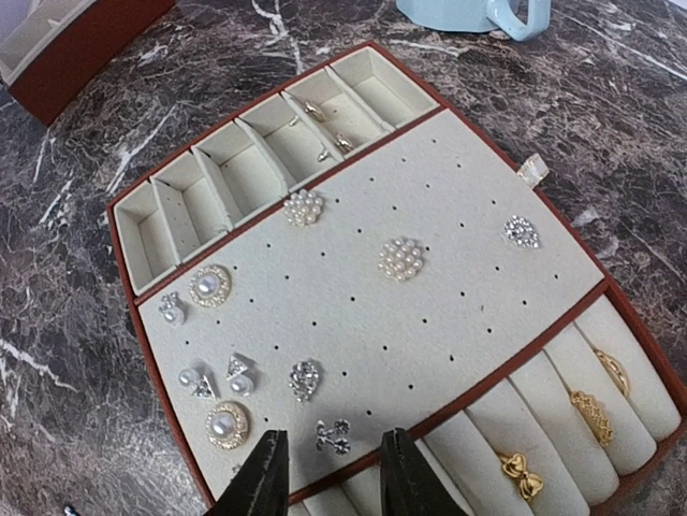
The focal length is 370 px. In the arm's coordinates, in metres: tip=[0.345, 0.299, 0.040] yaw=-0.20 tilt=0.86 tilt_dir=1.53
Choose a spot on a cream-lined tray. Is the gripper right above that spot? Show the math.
Cream-lined tray: at (468, 354)
Spot straight below the gripper: (338, 443)
Error right in the image ~ 0.039 m
Error up in the image ~ 0.025 m
Image right, in the arm's axes = (cos(yaw), sin(yaw)) = (cos(-0.20), sin(-0.20)) = (0.980, -0.199)
Image up, in the arm's axes = (-sin(yaw), cos(yaw)) = (0.199, 0.980)
Move = error right * image right + error up * image up = 0.039 * (0.980, -0.199) + 0.025 * (0.199, 0.980) = (0.043, 0.017) m
Goal = tip + move = (0.345, 0.299) + (0.043, 0.017) = (0.388, 0.316) m
Length of the move = sqrt(0.043**2 + 0.017**2) = 0.046 m
Lined up (within 0.02 m)? 0.046 >= 0.02, so no
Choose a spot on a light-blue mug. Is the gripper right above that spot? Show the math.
Light-blue mug: at (440, 15)
Spot straight below the gripper: (338, 443)
Error right in the image ~ 0.060 m
Error up in the image ~ 0.210 m
Image right, in the arm's axes = (cos(yaw), sin(yaw)) = (cos(-0.20), sin(-0.20)) = (0.980, -0.199)
Image up, in the arm's axes = (-sin(yaw), cos(yaw)) = (0.199, 0.980)
Move = error right * image right + error up * image up = 0.060 * (0.980, -0.199) + 0.210 * (0.199, 0.980) = (0.101, 0.194) m
Goal = tip + move = (0.345, 0.299) + (0.101, 0.194) = (0.446, 0.493) m
Length of the move = sqrt(0.101**2 + 0.194**2) = 0.219 m
Lined up (within 0.02 m)? 0.219 >= 0.02, so no
